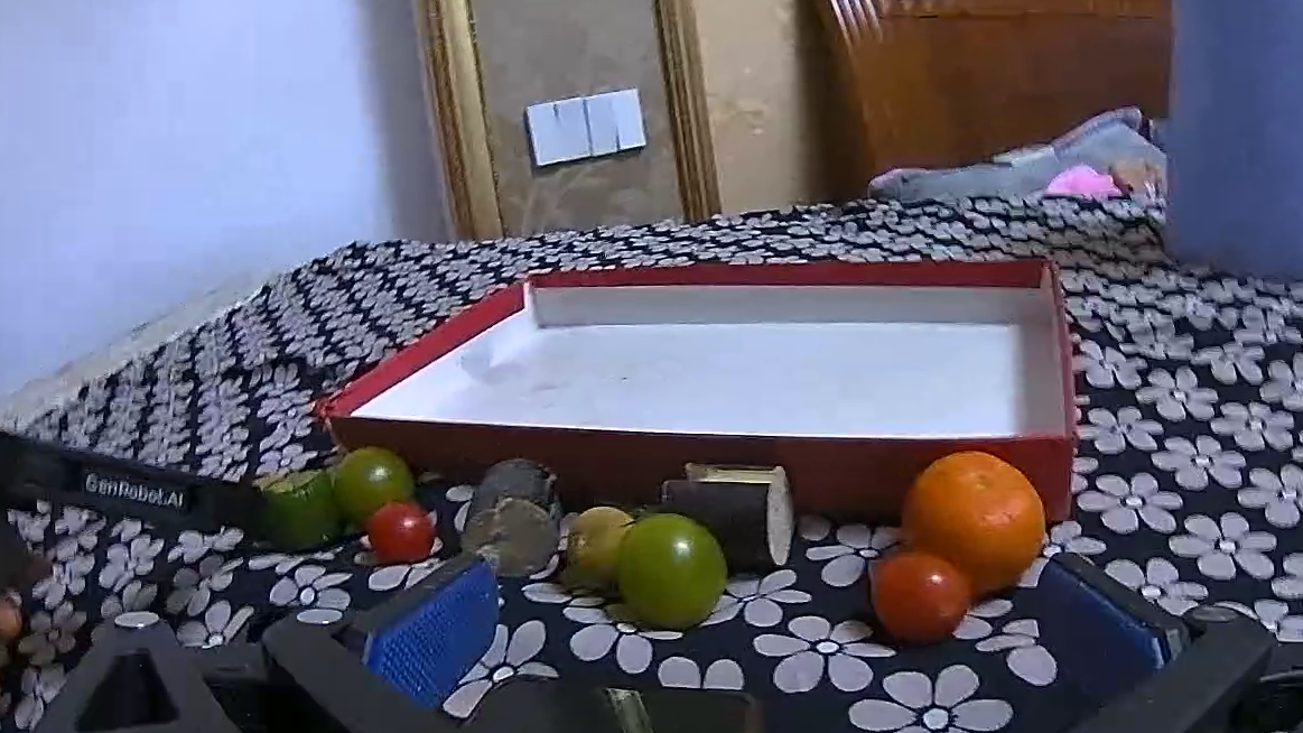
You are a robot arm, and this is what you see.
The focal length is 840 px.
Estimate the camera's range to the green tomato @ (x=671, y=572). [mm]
approximately 232 mm
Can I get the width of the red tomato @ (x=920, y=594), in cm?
approximately 2.8 cm
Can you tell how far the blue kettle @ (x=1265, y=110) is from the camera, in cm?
approximately 44.6 cm
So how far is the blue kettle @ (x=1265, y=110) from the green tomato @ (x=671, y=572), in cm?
approximately 45.9 cm
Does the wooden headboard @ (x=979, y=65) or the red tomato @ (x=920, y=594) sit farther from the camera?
the wooden headboard
